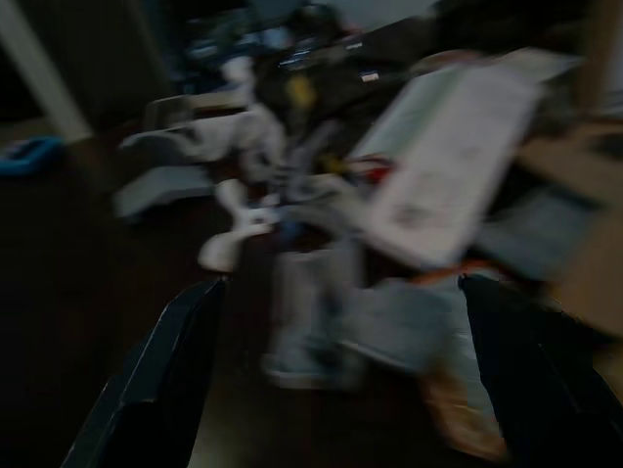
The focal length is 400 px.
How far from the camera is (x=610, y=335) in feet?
0.537

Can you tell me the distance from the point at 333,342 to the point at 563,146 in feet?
0.697

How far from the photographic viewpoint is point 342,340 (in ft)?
0.650

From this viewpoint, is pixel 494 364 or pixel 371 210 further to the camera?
pixel 371 210

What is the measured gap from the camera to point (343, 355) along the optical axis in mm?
194

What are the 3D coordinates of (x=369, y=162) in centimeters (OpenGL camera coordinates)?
(4.0, 5.0, -27.4)

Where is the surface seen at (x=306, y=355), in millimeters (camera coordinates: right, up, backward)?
(-3, -61, -199)

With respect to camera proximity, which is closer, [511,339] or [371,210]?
[511,339]

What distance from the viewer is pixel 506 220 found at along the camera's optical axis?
0.776 ft

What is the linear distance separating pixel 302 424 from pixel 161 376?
0.430 ft

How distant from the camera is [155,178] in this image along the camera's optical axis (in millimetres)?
359

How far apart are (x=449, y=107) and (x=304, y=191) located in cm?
12.6

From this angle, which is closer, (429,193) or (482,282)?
(482,282)

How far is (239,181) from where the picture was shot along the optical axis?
361mm

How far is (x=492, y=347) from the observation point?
9.2 centimetres

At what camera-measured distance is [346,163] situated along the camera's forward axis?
30.7 centimetres

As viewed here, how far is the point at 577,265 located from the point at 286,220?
0.619 feet

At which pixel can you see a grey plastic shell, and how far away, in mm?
[311,312], 214 mm
